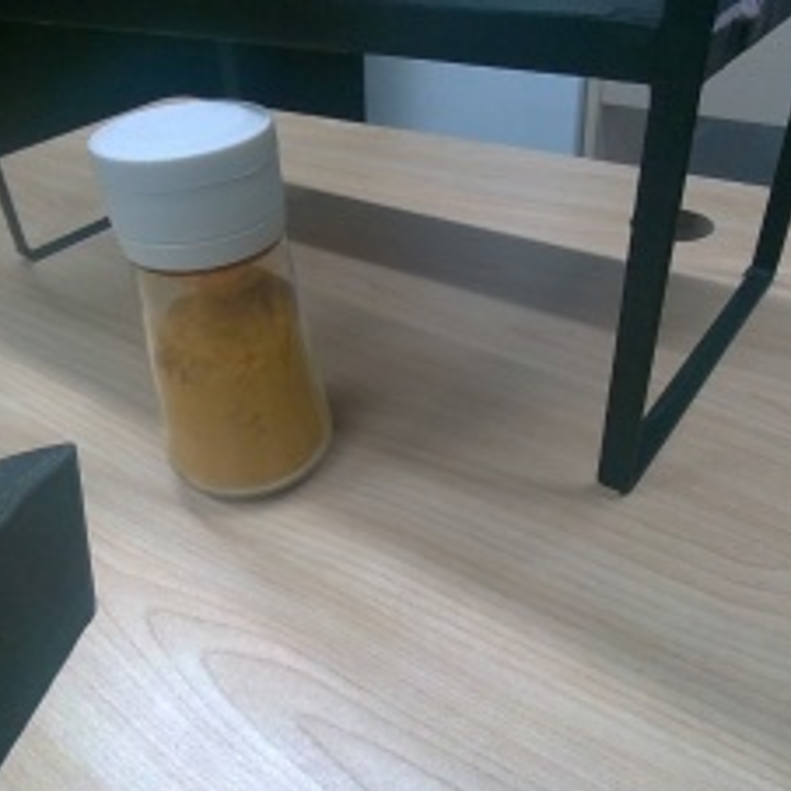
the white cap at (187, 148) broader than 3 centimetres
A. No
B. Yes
B
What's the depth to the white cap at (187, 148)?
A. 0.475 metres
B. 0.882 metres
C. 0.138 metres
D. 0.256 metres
D
